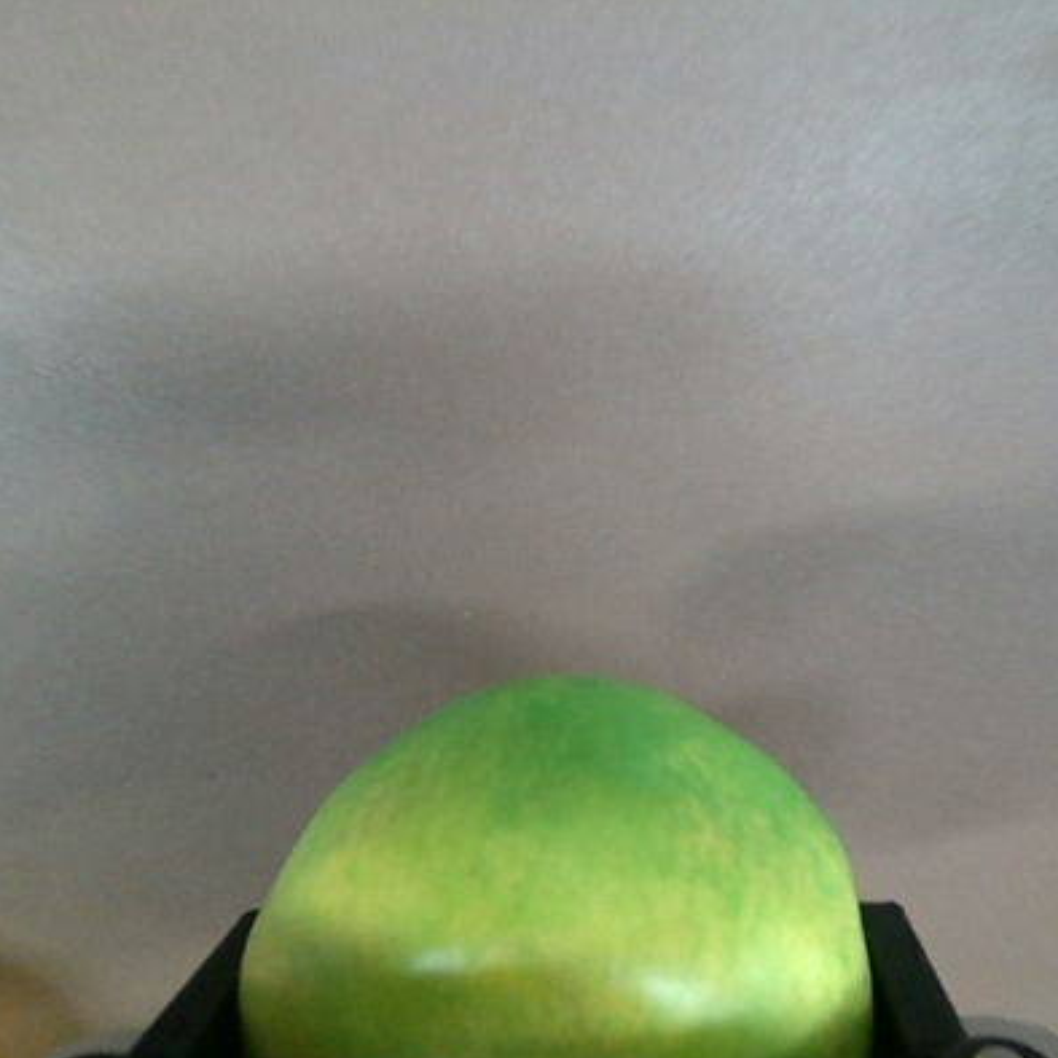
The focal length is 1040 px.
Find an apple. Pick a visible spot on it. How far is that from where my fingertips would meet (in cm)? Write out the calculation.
Where the fingertips would meet: at (574, 933), depth ≈ 16.4 cm
Apple: at (557, 959), depth ≈ 10.8 cm
Forward = object depth - fingertip depth = 10.8 - 16.4 = -5.6 cm
Right of the fingertips ≈ 0.2 cm
Down from the fingertips ≈ -1.8 cm
Straight-line distance = sqrt(forward^2 + right^2 + down^2) = sqrt((-5.6)^2 + 0.2^2 + (-1.8)^2) = 5.9 cm
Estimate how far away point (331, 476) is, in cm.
21.6
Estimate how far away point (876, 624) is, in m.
0.229
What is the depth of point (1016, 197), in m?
0.205
